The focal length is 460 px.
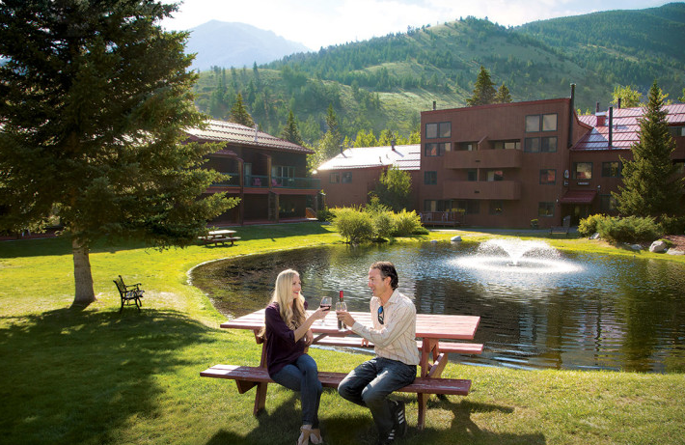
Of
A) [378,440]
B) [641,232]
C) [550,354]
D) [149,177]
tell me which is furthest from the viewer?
[641,232]

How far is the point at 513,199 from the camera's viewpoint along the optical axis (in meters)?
43.6

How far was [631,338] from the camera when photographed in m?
10.9

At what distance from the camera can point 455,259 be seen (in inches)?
976

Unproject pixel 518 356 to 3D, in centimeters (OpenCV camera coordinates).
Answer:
(367, 280, 969)

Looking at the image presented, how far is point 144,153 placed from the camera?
1097 cm

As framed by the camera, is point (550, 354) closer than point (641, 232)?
Yes

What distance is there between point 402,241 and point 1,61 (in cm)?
2684

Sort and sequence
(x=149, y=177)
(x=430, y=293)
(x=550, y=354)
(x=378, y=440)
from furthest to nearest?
(x=430, y=293) > (x=149, y=177) > (x=550, y=354) > (x=378, y=440)

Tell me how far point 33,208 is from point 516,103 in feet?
140

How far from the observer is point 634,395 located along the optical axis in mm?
6113

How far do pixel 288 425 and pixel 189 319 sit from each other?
6.75 meters

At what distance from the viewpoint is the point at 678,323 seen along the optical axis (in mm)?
12118

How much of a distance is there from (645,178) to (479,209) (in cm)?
1536

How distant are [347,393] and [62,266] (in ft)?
56.0

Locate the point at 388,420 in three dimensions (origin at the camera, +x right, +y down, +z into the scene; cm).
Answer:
(50, 215, 506)

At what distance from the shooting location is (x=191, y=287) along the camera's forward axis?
16.6 meters

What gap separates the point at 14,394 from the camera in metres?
6.35

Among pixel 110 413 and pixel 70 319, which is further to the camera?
pixel 70 319

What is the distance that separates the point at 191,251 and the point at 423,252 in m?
13.3

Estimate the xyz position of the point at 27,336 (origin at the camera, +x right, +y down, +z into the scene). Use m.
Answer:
(-6.28, 2.27, 9.31)

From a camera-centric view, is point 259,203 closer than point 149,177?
No

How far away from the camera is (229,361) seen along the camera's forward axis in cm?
781
